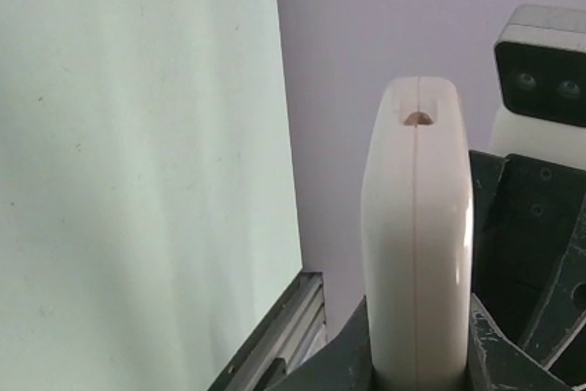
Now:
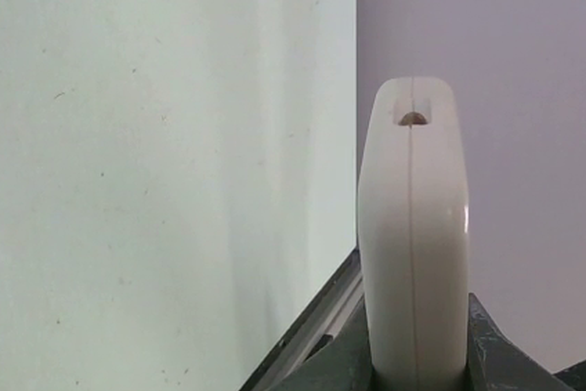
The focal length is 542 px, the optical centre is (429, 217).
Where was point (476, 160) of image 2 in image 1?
hidden
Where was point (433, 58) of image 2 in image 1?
[362, 76]
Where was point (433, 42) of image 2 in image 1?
[361, 60]
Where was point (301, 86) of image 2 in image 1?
[228, 110]
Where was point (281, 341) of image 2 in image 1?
[229, 367]
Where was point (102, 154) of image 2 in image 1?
[12, 182]
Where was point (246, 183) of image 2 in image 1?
[176, 207]
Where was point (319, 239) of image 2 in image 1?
[263, 262]
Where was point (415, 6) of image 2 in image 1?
[339, 26]
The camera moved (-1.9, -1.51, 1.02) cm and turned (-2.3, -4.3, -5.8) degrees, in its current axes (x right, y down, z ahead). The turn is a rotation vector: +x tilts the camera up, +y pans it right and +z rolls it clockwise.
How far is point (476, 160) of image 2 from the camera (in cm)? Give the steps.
Same point in image 1: hidden, so can't triangulate
Depth ≈ 72.1 cm
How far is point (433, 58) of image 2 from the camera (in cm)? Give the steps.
Same point in image 1: (362, 76)
Lens distortion: small
With the camera's turn undone = (362, 76) rotated by (2.3, 4.3, 5.8) degrees = (418, 49)
Shift in x = 418 − 433 = -15 px
Pixels from centre = 418 − 429 = -11 px
Depth = (focal length × move right − pixels from centre × move ahead) / shift = (542 × (-1.9) − (-11) × 1.02) / (-15) = (-1029.8 − (-11.22)) / (-15) = -1018.58 / (-15) = 67.9 cm
